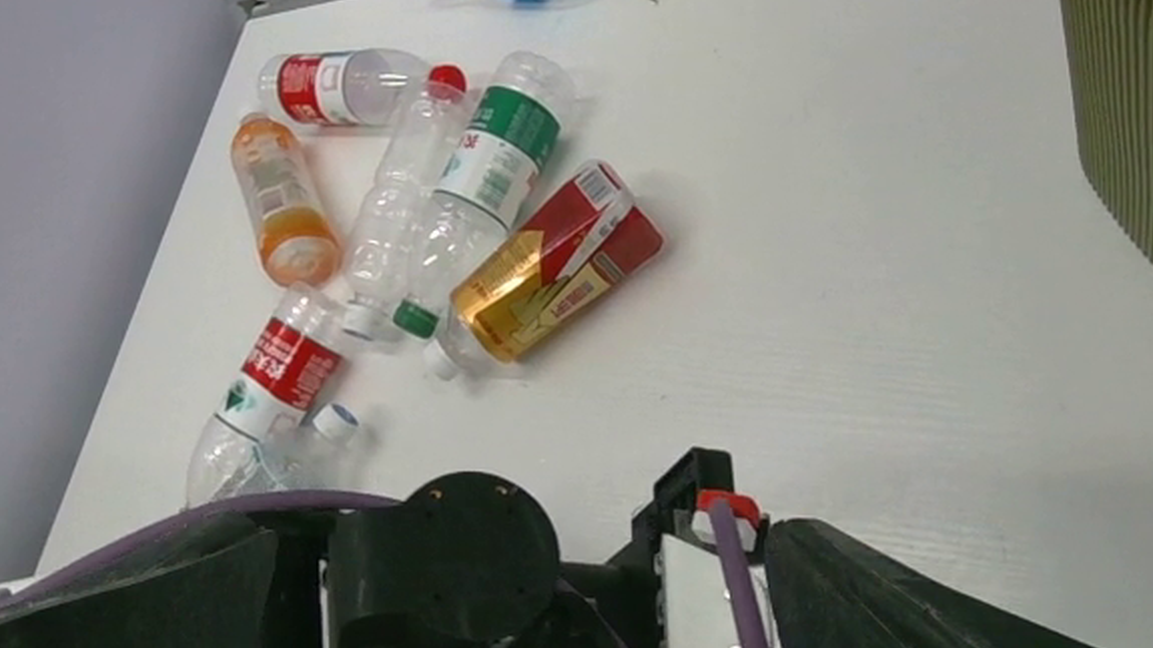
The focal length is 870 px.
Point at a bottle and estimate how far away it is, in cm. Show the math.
Position in the image: (297, 249)
Edges: (249, 213), (314, 187)
Span in pixels = √((314 - 249)² + (213 - 187)²) = 70 px
Actual span ≈ 6.0 cm
Depth = focal length · actual span / span in pixels = 870 · 6.0 / 70 = 74.6 cm
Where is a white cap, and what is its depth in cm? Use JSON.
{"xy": [333, 422], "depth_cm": 64.7}
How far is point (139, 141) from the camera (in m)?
0.92
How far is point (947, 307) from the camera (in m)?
0.49
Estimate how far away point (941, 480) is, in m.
0.46
